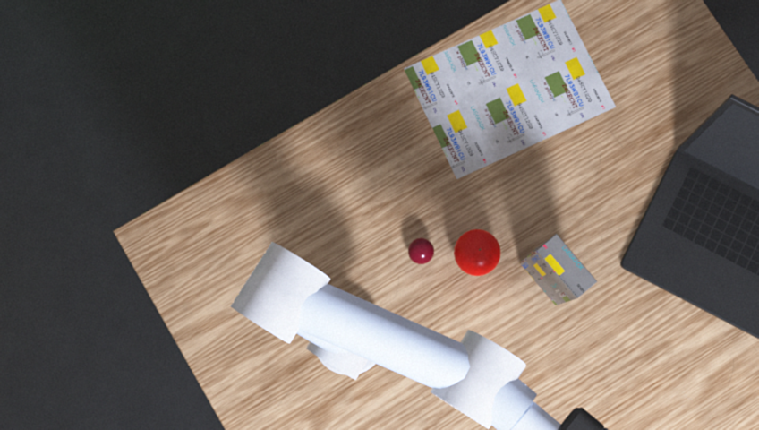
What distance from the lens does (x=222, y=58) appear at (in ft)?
7.914

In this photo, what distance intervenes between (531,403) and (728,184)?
1.951ft

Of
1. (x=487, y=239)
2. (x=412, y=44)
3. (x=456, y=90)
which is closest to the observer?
(x=487, y=239)

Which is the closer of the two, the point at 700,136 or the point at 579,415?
the point at 579,415

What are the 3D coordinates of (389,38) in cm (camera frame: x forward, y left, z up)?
(242.2, -2.6, 45.3)

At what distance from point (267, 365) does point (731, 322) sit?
0.753m

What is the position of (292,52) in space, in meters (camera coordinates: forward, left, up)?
(2.415, 0.224, 0.417)

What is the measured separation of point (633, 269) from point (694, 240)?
112mm

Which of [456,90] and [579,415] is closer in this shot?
[579,415]

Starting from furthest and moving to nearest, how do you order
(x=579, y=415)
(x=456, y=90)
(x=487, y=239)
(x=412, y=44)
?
(x=412, y=44) → (x=456, y=90) → (x=487, y=239) → (x=579, y=415)

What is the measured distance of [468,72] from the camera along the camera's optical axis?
159.5cm

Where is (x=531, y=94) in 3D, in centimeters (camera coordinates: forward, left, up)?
(159.0, -25.6, 20.3)

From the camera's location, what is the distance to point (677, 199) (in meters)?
1.549

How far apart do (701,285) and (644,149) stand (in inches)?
9.53

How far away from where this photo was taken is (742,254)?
1537 millimetres

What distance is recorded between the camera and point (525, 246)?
1549mm

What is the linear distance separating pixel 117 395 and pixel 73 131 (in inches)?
26.41

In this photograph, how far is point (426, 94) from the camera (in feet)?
5.213

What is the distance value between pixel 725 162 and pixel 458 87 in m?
0.451

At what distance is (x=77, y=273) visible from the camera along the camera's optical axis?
7.627 feet

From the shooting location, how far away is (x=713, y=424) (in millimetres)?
1506

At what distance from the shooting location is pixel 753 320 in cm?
152.0
